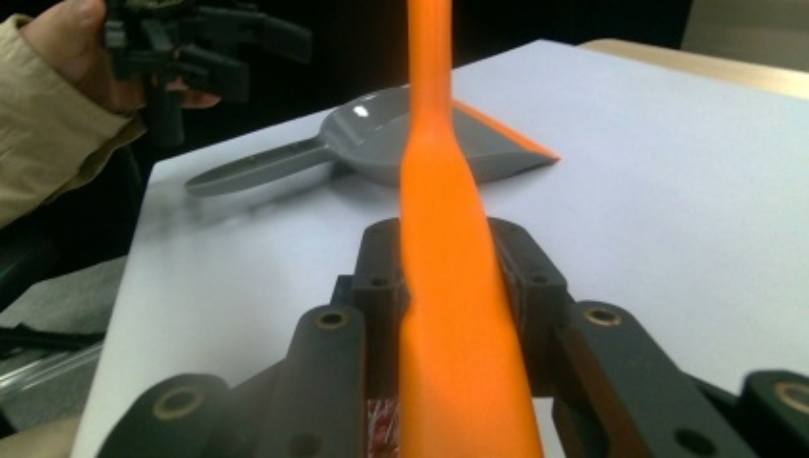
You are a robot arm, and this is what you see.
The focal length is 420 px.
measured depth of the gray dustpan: 0.381 m.
